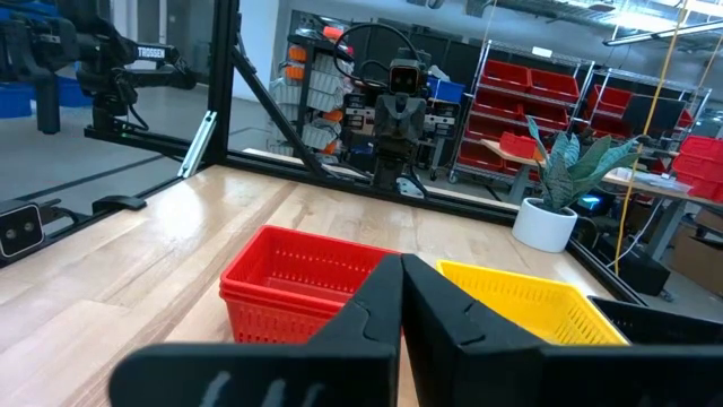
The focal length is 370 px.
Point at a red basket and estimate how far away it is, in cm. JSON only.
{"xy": [554, 85], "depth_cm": 354.1}
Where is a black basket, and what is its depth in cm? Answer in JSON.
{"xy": [651, 327], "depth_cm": 38.2}
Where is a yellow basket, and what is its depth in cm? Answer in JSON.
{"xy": [543, 304], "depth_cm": 37.8}
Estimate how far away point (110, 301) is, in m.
0.328
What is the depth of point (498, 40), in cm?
388.4
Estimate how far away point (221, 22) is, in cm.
66.8
